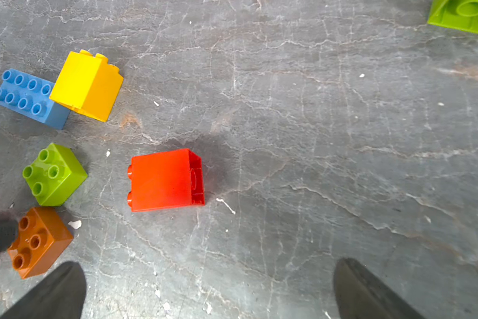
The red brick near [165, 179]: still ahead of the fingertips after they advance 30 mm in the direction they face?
yep

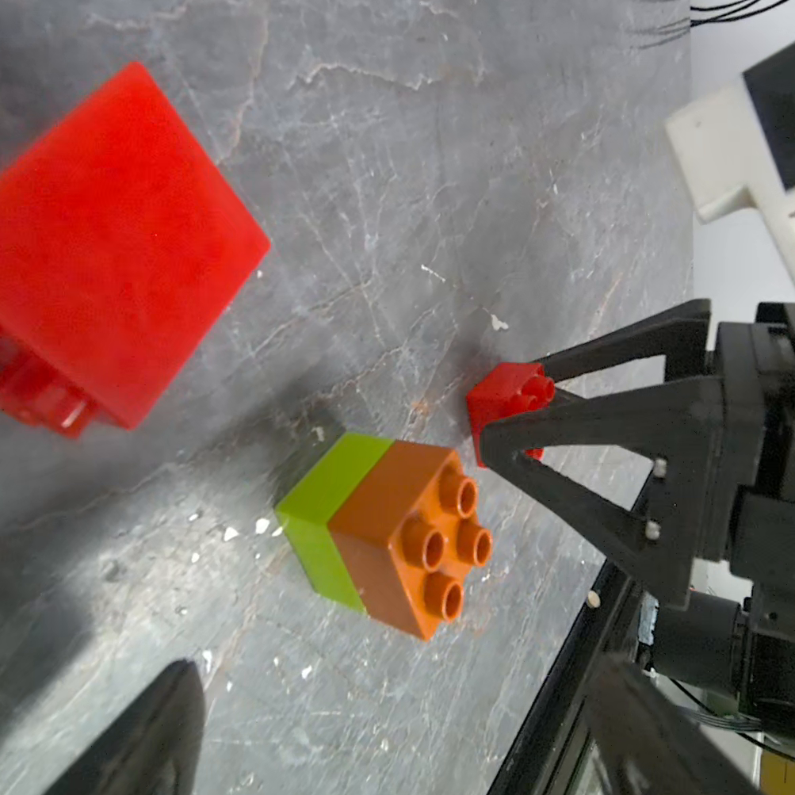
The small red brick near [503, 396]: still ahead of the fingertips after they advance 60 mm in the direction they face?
yep

